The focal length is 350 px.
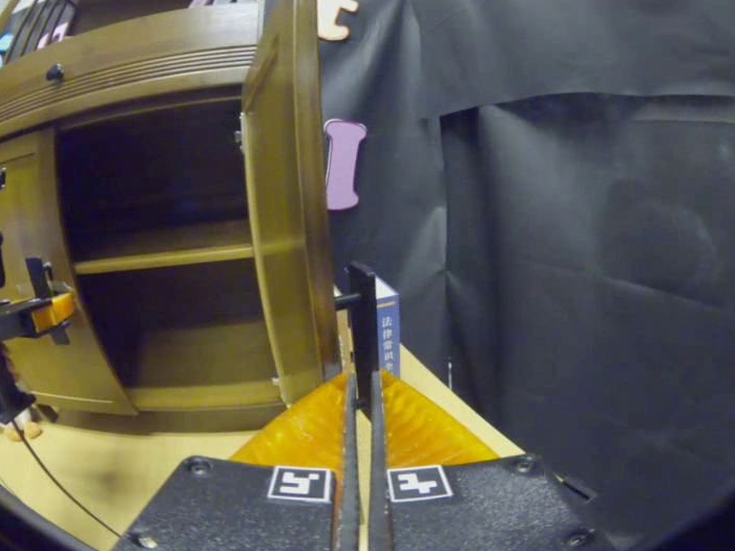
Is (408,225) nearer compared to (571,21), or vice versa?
(571,21)

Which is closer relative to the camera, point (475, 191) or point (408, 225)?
point (475, 191)

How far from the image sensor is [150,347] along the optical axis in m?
0.61

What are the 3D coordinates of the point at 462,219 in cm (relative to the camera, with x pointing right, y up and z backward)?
(28.4, 18.4, -96.3)

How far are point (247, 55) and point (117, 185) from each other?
442 millimetres

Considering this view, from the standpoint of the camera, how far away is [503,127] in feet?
2.12

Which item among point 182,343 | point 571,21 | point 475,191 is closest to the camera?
point 571,21

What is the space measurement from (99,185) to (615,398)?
1.18 meters

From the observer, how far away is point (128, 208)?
54.8cm

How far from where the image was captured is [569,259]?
0.59 m

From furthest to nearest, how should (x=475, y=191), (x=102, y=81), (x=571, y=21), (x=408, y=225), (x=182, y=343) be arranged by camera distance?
(x=408, y=225) → (x=475, y=191) → (x=182, y=343) → (x=571, y=21) → (x=102, y=81)

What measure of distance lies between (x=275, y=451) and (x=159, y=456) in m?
0.58

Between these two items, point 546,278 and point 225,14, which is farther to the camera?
point 546,278

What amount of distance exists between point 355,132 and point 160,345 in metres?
0.85

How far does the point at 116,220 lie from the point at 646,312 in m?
1.04

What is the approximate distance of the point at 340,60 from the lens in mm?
854

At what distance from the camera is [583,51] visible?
0.38 m

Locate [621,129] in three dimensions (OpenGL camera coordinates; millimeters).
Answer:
(437, 265, -400)

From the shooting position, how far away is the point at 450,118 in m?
0.88

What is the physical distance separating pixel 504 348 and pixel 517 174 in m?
0.50

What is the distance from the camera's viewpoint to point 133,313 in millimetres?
676

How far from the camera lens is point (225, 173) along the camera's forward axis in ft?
1.95

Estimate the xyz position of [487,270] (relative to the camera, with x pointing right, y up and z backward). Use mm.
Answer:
(332, 11, -891)
